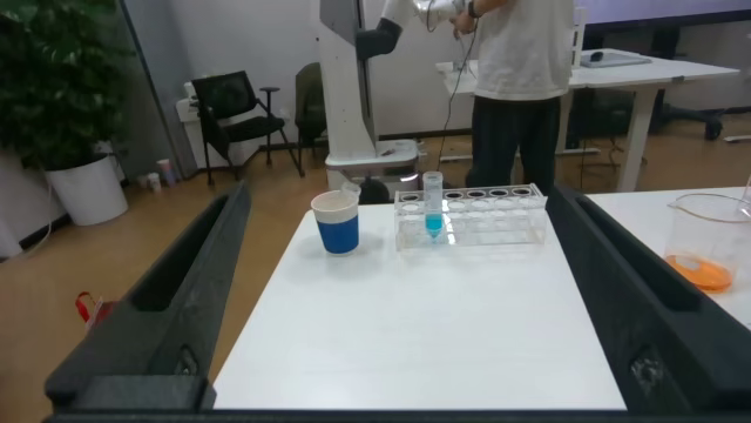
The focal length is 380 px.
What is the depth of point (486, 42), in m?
1.293
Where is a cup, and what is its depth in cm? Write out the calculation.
Pixel: (335, 205)
Edges: (335, 192), (335, 254)
Apparent span = 254 - 192 = 62 px
Physical span: about 10.4 cm
Depth = focal length * physical span / apparent span = 380 * 10.4 / 62 = 63.7 cm
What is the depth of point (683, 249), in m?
0.469
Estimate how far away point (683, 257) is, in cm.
47.1
